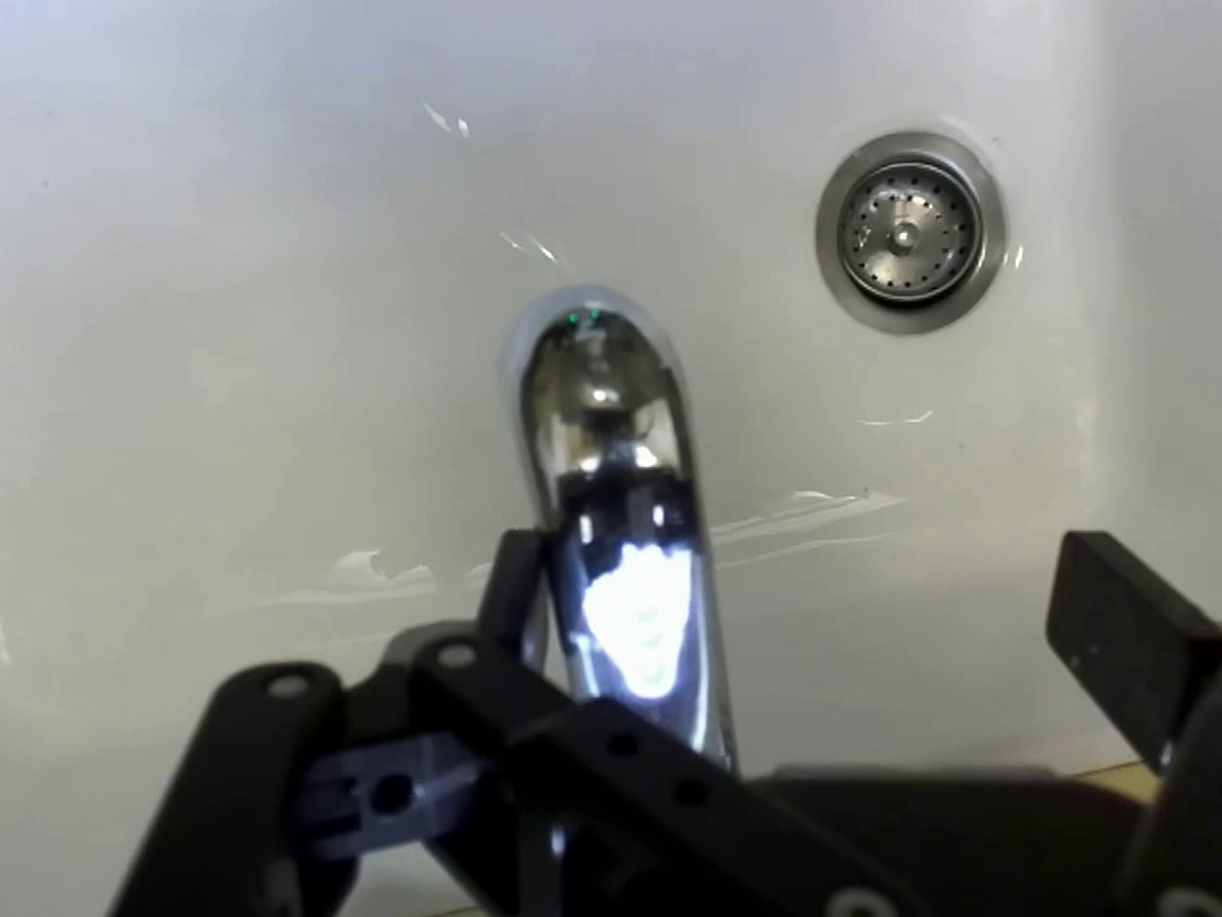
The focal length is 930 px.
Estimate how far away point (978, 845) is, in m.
0.086
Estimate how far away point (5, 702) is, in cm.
48.2
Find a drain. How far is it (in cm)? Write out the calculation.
Location: (906, 227)
Endpoints: (910, 133), (910, 331)
Size in the image = 331 − 133 = 198 px
Real size ≈ 10.8 cm
Depth = focal length × real size / size in the image = 930 × 10.8 / 198 = 50.7 cm
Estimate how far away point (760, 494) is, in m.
0.525
